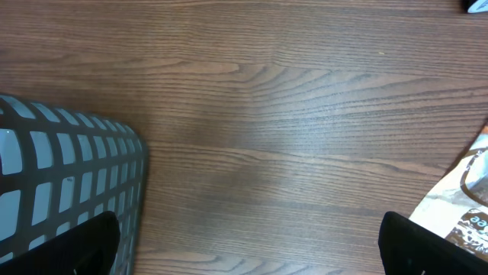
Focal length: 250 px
> how far in front of the tool tip is the bag at (467, 200), along the approach
Use inches. A rough figure will do. Digits only.
8
> Where does the bag at (467, 200) sit laterally compared with the fingertips in inches? A rough figure will do. Digits only. Use signs: + is left.
-12
